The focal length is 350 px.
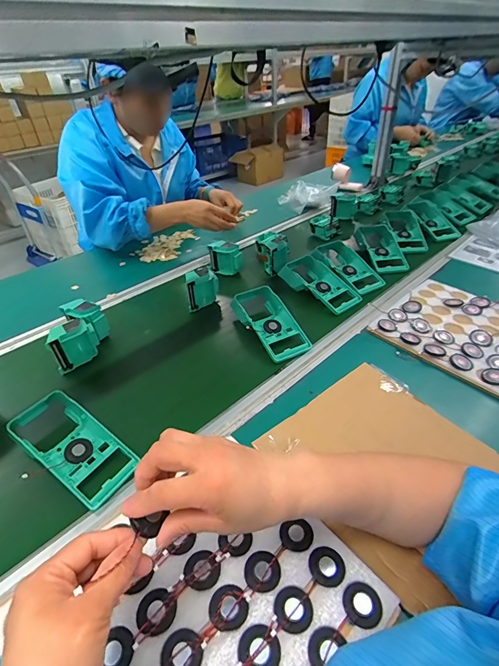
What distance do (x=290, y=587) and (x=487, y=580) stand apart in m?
0.162

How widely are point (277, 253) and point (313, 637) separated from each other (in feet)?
2.488

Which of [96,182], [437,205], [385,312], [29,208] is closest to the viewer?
[385,312]

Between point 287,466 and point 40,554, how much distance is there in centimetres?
31.9

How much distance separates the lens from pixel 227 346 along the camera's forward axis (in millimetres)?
712

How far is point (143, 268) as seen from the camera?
98.7 cm

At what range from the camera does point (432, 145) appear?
205.3cm

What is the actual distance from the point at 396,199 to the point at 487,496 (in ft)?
4.045

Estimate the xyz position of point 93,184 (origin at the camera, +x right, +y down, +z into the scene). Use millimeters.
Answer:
(-426, -404, 960)

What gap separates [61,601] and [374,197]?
1.329m

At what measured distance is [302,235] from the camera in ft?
4.207

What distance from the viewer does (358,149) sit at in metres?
2.073

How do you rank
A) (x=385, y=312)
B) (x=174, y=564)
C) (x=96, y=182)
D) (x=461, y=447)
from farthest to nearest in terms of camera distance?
(x=96, y=182)
(x=385, y=312)
(x=461, y=447)
(x=174, y=564)

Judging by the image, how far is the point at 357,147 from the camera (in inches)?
81.85

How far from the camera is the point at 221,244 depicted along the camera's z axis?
88.4cm

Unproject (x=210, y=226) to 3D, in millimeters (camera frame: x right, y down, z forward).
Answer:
(-105, -289, 958)

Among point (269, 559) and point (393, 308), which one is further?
point (393, 308)

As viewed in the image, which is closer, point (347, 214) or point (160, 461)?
point (160, 461)

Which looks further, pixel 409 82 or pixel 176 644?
pixel 409 82

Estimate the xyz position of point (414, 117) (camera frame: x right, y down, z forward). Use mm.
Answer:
(968, -1266, 2069)

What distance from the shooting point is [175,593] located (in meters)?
0.324

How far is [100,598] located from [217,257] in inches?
30.28

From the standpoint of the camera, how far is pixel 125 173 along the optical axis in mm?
1023
